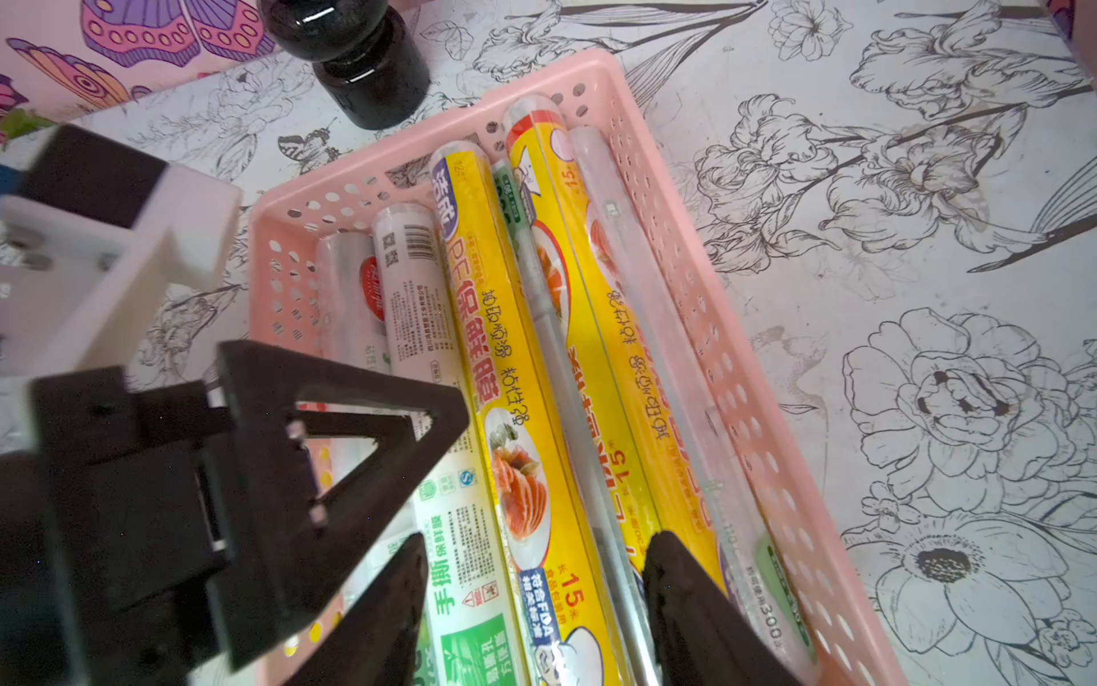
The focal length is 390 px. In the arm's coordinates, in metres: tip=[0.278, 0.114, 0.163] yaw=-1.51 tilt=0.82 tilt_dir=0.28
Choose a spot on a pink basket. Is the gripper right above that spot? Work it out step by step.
Pink basket: at (329, 201)
Going straight down, the gripper lands at: (581, 522)
Gap right in the image ≈ -0.169 m
Gap up in the image ≈ 0.184 m
Image right, in the arm's axes = (cos(yaw), sin(yaw)) = (cos(-1.51), sin(-1.51)) = (0.061, -0.998)
Image up, in the arm's axes = (-sin(yaw), cos(yaw)) = (0.998, 0.061)
Move = gap right · image right + gap up · image up = -0.169 · (0.061, -0.998) + 0.184 · (0.998, 0.061) = (0.173, 0.180) m
Goal = tip + move = (0.278, 0.114) + (0.173, 0.180) = (0.451, 0.294) m
Length of the move = √(0.173² + 0.180²) = 0.250 m
Lined up (within 0.02 m)? 0.250 ≥ 0.02, so no
